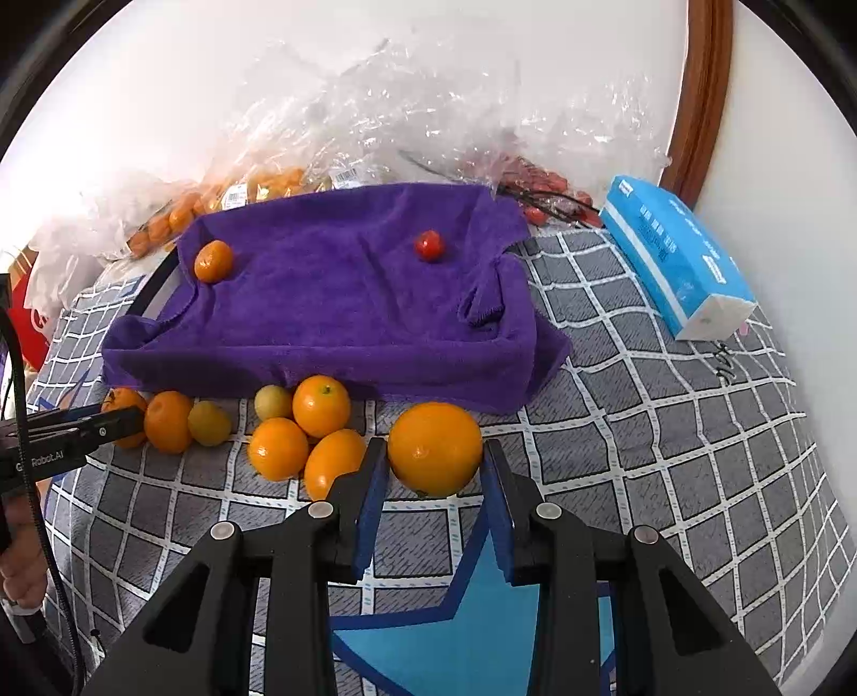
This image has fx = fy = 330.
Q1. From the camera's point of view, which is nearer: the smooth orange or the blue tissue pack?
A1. The smooth orange.

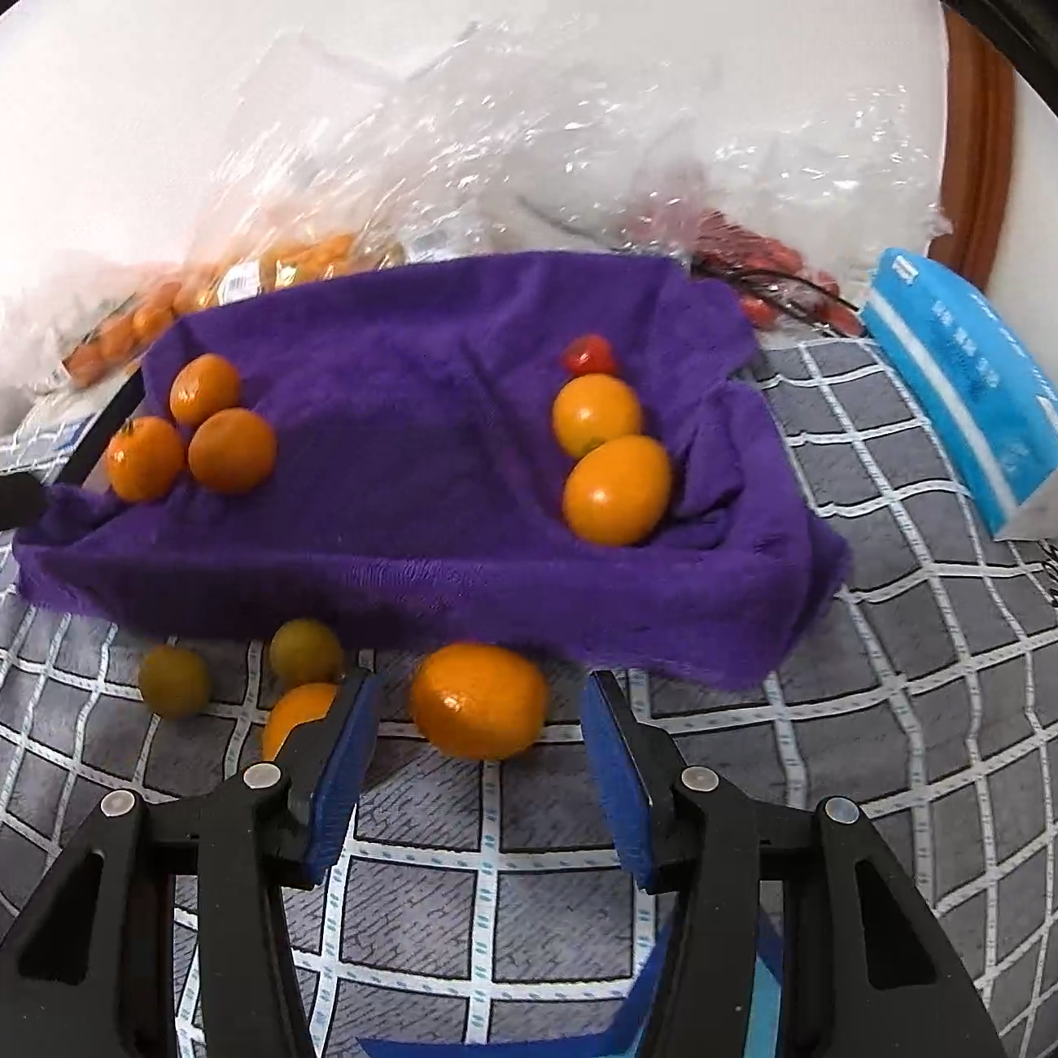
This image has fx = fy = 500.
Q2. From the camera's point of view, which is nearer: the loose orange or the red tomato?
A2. The loose orange.

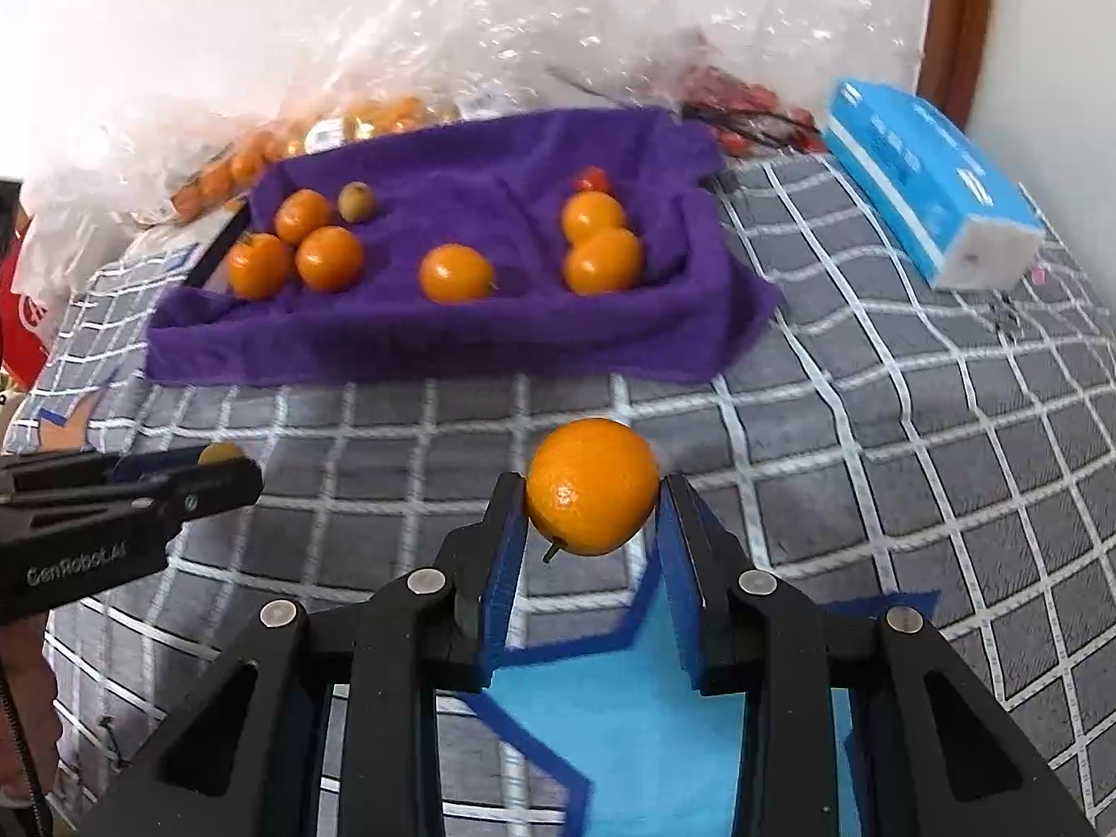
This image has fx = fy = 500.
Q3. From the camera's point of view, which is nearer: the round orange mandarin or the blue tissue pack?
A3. The round orange mandarin.

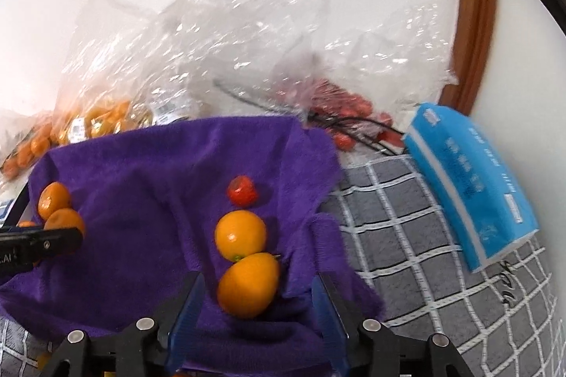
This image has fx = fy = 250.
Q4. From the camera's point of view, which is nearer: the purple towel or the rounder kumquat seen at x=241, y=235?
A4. The rounder kumquat.

